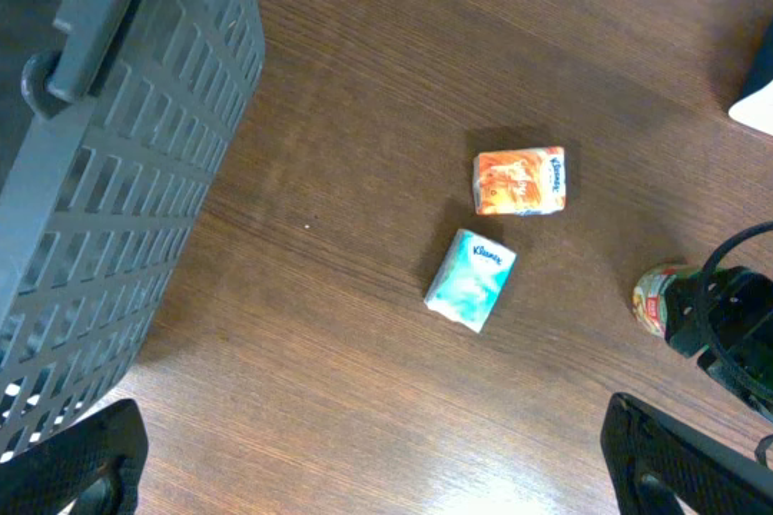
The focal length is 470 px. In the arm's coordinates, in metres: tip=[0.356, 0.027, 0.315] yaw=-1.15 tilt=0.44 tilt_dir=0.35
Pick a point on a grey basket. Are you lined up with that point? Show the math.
Grey basket: at (37, 308)
Going straight down, the gripper lands at: (365, 291)
Offset right in the image ≈ -0.145 m
Offset up in the image ≈ 0.010 m (as if seen from straight overhead; perspective puts the point's pixel below the landing spot)
Image right, in the arm's axes = (cos(yaw), sin(yaw)) = (cos(-1.15), sin(-1.15)) = (0.408, -0.913)
Image up, in the arm's axes = (-sin(yaw), cos(yaw)) = (0.913, 0.408)
Move = offset right · image right + offset up · image up = -0.145 · (0.408, -0.913) + 0.010 · (0.913, 0.408) = (-0.050, 0.136) m
Goal = tip + move = (0.356, 0.027) + (-0.050, 0.136) = (0.306, 0.163) m
Distance to move = √((-0.050)² + 0.136²) = 0.145 m
Lined up (within 0.02 m)? 0.145 ≥ 0.02, so no
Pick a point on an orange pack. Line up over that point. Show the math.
Orange pack: at (521, 176)
Going straight down, the gripper lands at: (365, 291)
Offset right in the image ≈ 0.132 m
Offset up in the image ≈ 0.101 m
Image right, in the arm's axes = (cos(yaw), sin(yaw)) = (cos(-1.15), sin(-1.15)) = (0.408, -0.913)
Image up, in the arm's axes = (-sin(yaw), cos(yaw)) = (0.913, 0.408)
Move = offset right · image right + offset up · image up = 0.132 · (0.408, -0.913) + 0.101 · (0.913, 0.408) = (0.146, -0.079) m
Goal = tip + move = (0.356, 0.027) + (0.146, -0.079) = (0.502, -0.052) m
Distance to move = √(0.146² + (-0.079)²) = 0.166 m
Lined up already (within 0.02 m)? 0.166 ≥ 0.02, so no
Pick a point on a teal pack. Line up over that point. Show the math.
Teal pack: at (470, 279)
Going straight down, the gripper lands at: (365, 291)
Offset right in the image ≈ 0.088 m
Offset up in the image ≈ 0.013 m
Image right, in the arm's axes = (cos(yaw), sin(yaw)) = (cos(-1.15), sin(-1.15)) = (0.408, -0.913)
Image up, in the arm's axes = (-sin(yaw), cos(yaw)) = (0.913, 0.408)
Move = offset right · image right + offset up · image up = 0.088 · (0.408, -0.913) + 0.013 · (0.913, 0.408) = (0.048, -0.075) m
Goal = tip + move = (0.356, 0.027) + (0.048, -0.075) = (0.404, -0.048) m
Distance to move = √(0.048² + (-0.075)²) = 0.089 m
Lined up already (within 0.02 m)? 0.089 ≥ 0.02, so no
